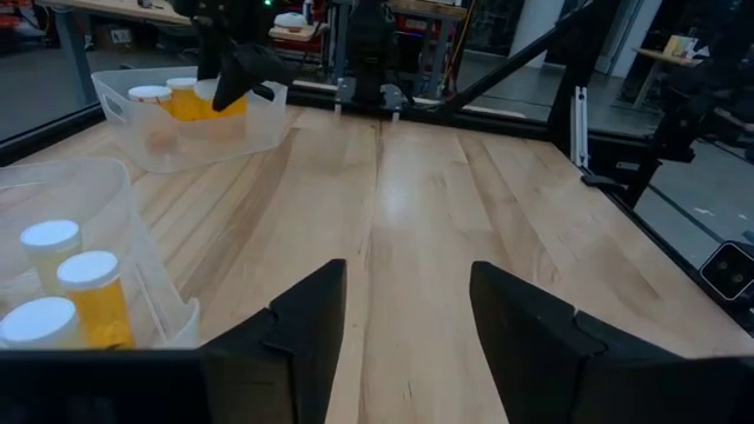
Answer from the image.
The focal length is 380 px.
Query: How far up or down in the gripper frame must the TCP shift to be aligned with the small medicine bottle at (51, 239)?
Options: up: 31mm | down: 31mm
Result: down: 31mm
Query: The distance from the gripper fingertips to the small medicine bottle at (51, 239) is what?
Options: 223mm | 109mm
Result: 223mm
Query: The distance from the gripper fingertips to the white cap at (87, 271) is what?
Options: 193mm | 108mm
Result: 193mm
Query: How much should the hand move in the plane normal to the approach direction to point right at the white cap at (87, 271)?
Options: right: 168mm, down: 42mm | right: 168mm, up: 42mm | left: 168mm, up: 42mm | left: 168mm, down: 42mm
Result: left: 168mm, down: 42mm
